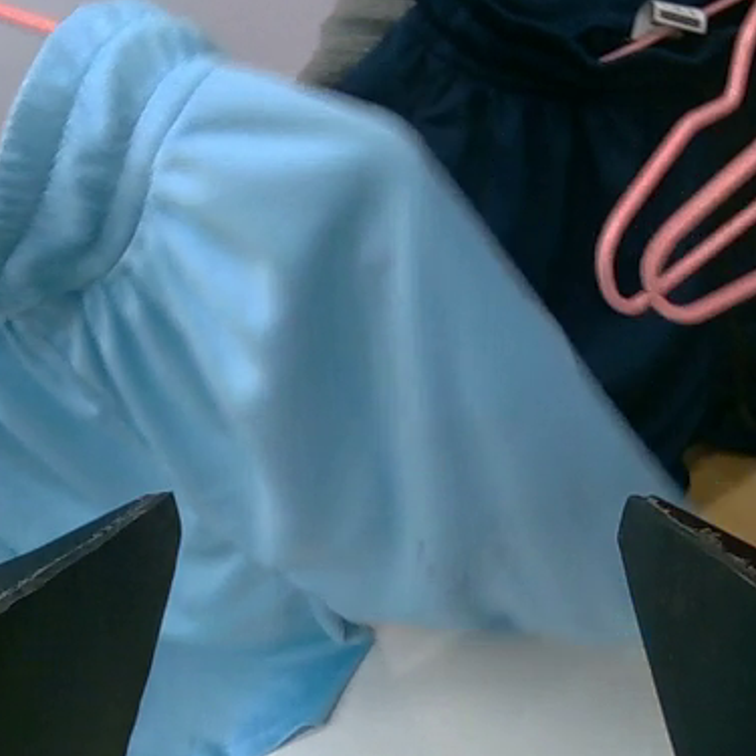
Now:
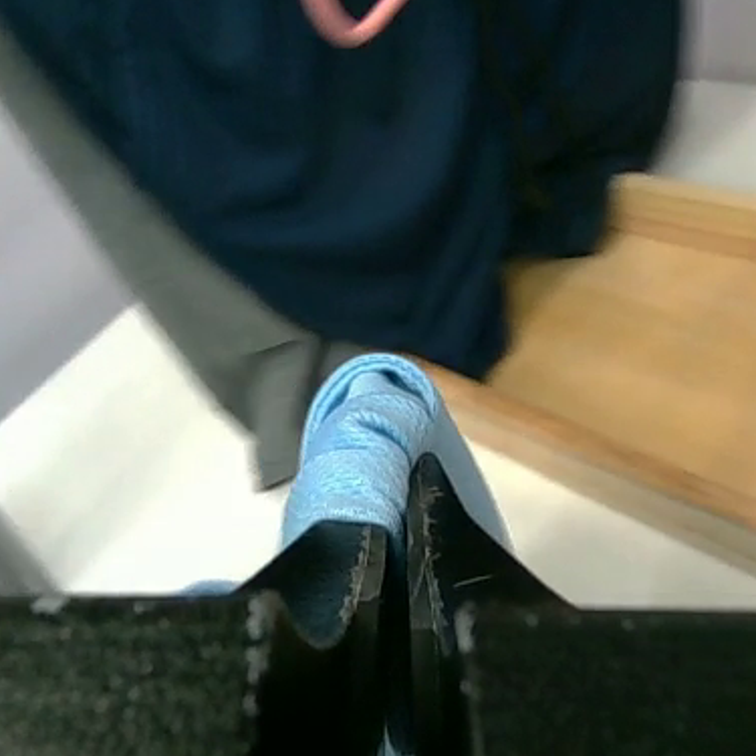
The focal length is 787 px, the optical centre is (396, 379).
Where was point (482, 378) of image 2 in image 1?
hidden
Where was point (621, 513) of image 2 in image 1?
hidden
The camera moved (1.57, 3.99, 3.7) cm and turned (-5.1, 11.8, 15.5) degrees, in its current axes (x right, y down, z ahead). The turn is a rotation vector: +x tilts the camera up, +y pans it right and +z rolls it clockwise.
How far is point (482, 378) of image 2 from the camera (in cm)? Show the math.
Match in image 1: hidden, so can't triangulate
Depth by eye ≈ 57.9 cm
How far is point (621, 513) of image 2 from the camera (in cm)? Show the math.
Match in image 1: hidden, so can't triangulate
Depth by eye ≈ 47.1 cm
